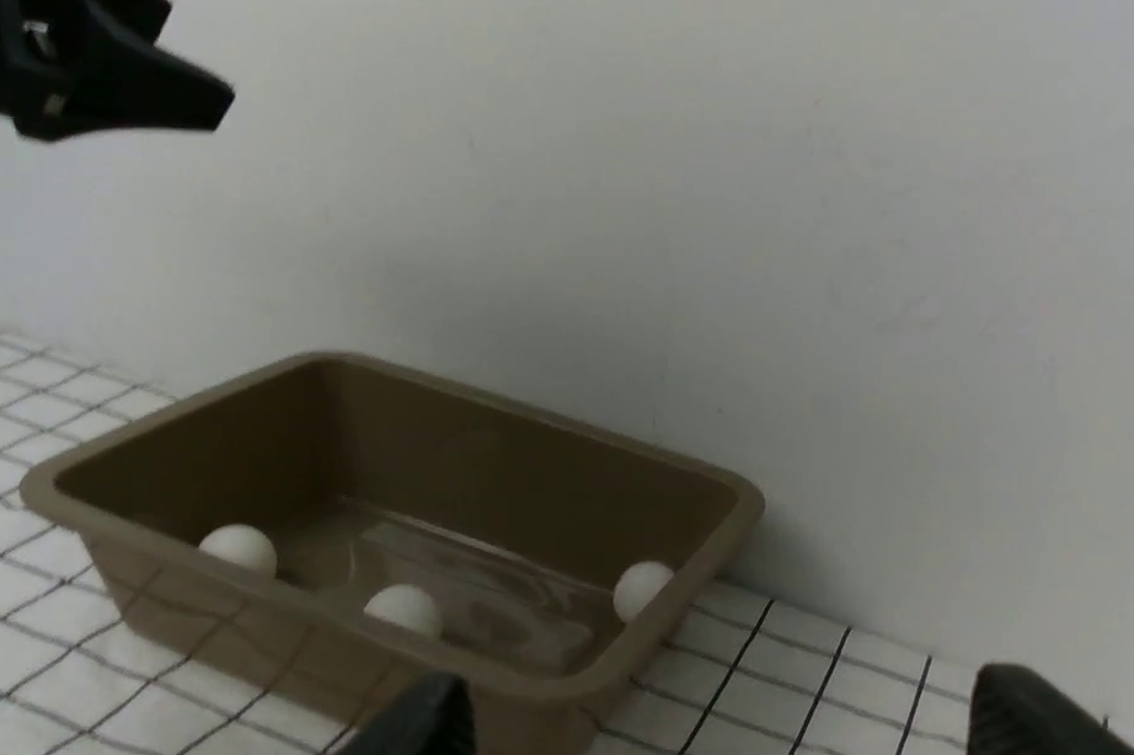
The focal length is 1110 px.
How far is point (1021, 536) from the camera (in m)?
0.594
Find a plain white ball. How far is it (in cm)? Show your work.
Pixel: (240, 536)
Edges: (211, 532), (277, 559)
Span in the image = sqrt((277 - 211)**2 + (559 - 532)**2) = 71 px
Physical span ~ 3.5 cm
Depth = focal length * physical span / span in the image = 1110 * 3.5 / 71 = 54.7 cm
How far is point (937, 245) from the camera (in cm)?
55.3
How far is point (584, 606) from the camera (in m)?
0.634
